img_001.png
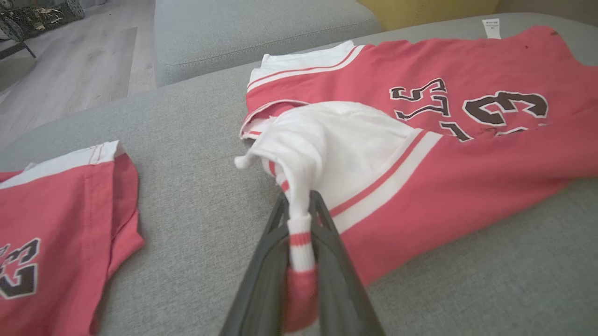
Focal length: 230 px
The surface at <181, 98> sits 28 centimetres from the camera.
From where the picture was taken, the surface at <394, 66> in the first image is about 26 centimetres away.
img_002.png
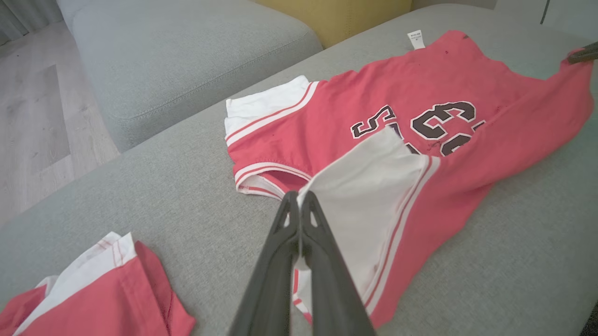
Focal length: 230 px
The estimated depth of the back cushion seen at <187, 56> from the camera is 51 centimetres.
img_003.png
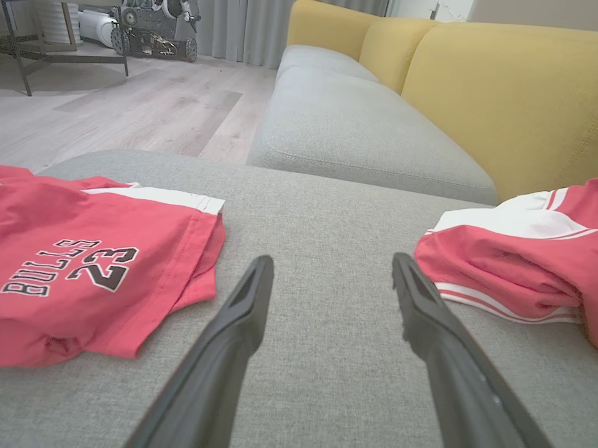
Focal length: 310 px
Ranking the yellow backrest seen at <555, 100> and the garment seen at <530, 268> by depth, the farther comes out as the yellow backrest.
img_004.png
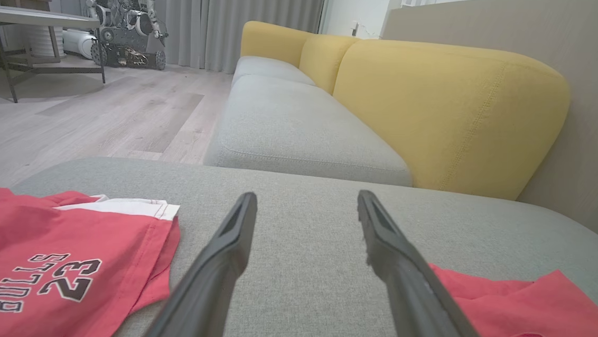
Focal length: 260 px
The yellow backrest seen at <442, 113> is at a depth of 70 centimetres.
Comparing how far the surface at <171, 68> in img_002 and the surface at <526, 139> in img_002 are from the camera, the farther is the surface at <171, 68> in img_002.
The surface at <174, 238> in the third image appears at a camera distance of 23 centimetres.
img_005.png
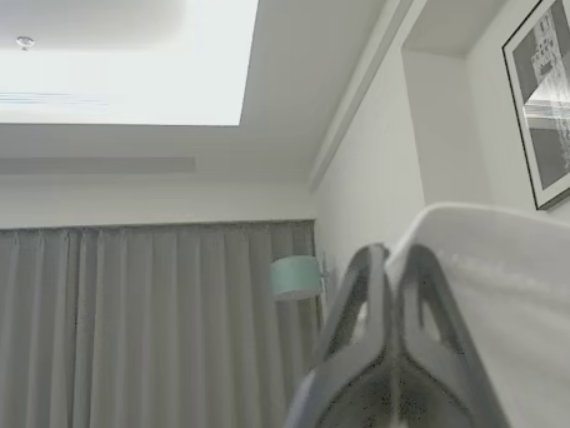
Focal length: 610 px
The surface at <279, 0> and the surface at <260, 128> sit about 109 centimetres from each other.
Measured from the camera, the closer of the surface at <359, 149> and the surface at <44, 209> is the surface at <359, 149>.
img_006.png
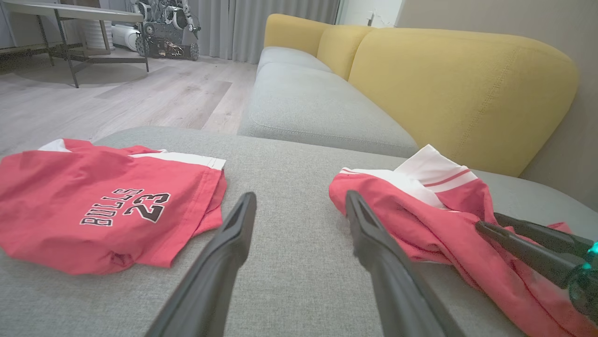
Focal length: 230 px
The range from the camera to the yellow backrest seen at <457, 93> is 65 centimetres.
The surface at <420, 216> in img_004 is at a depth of 39 centimetres.
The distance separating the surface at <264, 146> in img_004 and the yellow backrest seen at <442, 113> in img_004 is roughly 49 centimetres.
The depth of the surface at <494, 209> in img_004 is 49 centimetres.
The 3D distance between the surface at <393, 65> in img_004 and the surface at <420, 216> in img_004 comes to 78 centimetres.
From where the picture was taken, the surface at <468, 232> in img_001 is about 14 centimetres away.
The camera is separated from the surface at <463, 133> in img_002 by 26 centimetres.
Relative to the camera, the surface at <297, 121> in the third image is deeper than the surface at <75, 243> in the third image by 48 centimetres.
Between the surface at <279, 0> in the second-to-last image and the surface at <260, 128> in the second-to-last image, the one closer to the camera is the surface at <279, 0> in the second-to-last image.
